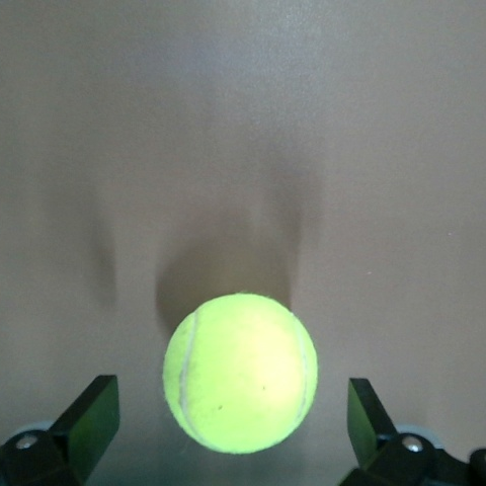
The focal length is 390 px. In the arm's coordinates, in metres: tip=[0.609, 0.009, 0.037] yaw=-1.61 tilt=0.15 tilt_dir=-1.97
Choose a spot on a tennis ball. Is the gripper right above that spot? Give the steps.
Tennis ball: pixel (241, 356)
Going straight down, the gripper lands at: (236, 387)
Gap right in the picture ~ 0.000 m
Gap up in the picture ~ 0.022 m
Picture right, in the arm's axes = (cos(yaw), sin(yaw)) = (cos(-1.61), sin(-1.61)) = (-0.039, -0.999)
Picture up, in the arm's axes = (-sin(yaw), cos(yaw)) = (0.999, -0.039)
Move = gap right * picture right + gap up * picture up = 0.000 * (-0.039, -0.999) + 0.022 * (0.999, -0.039) = (0.022, -0.001) m
New position = tip + move = (0.609, 0.009) + (0.022, -0.001) = (0.631, 0.008) m
Distance to move = sqrt(0.022**2 + (-0.001)**2) = 0.022 m
Lined up (within 0.02 m)? 0.022 >= 0.02, so no
